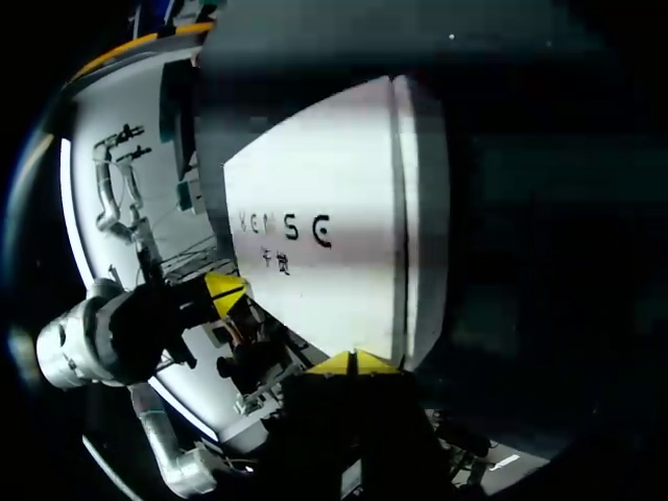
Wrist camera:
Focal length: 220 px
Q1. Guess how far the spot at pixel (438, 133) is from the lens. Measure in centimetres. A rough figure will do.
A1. That's 7 cm.

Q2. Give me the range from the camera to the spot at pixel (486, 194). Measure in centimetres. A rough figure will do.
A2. Approximately 8 cm.

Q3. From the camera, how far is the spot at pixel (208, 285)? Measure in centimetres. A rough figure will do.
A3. About 18 cm.

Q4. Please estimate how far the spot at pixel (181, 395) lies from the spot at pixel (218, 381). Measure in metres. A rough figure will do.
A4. Just about 0.79 m.

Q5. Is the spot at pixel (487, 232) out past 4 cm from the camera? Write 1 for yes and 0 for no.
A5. 1

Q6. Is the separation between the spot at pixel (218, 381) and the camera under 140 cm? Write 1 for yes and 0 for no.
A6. 0

